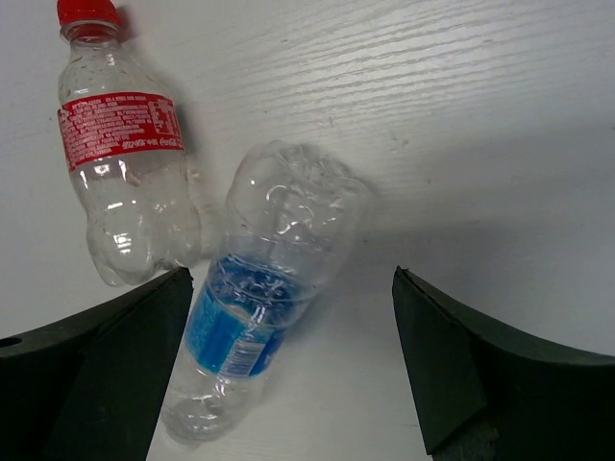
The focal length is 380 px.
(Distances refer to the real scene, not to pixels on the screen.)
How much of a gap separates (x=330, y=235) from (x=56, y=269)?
234 millimetres

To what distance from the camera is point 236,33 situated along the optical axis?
203 mm

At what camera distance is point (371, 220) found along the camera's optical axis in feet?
0.694

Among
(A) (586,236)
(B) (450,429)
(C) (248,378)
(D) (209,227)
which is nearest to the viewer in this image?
(B) (450,429)

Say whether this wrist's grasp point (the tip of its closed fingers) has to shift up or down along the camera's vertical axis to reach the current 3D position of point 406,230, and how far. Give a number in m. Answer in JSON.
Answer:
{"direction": "up", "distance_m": 0.019}

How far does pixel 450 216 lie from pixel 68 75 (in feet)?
0.693

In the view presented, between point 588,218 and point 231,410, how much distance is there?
0.869ft

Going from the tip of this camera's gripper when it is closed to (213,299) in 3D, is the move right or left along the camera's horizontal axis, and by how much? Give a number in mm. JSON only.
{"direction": "left", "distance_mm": 42}

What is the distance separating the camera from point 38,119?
0.859 feet

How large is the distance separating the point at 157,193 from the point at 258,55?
0.094m

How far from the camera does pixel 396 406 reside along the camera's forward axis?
9.57 inches

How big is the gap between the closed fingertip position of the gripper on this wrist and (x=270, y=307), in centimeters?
5.1

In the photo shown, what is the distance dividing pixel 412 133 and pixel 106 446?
177 millimetres

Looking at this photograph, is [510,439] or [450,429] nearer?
[510,439]

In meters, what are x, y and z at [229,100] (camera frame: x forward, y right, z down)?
(0.216, -0.045, -0.078)

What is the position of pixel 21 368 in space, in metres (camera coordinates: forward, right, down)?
(0.061, -0.047, 0.022)

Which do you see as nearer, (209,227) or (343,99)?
(343,99)

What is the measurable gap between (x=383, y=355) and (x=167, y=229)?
0.151 meters

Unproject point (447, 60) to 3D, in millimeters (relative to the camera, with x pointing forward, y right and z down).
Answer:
(177, 66, -84)

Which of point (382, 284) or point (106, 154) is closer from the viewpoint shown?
point (106, 154)

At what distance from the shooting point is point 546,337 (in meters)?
0.201

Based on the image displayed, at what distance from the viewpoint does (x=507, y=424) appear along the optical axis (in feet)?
0.219

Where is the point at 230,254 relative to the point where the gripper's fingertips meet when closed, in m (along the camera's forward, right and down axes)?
(0.067, -0.038, -0.006)

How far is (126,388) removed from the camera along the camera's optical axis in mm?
96

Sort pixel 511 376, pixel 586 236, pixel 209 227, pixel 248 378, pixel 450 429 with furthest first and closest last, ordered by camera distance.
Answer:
pixel 209 227, pixel 248 378, pixel 586 236, pixel 450 429, pixel 511 376

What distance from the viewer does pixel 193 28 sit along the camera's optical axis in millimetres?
209

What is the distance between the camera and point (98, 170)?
19.0 centimetres
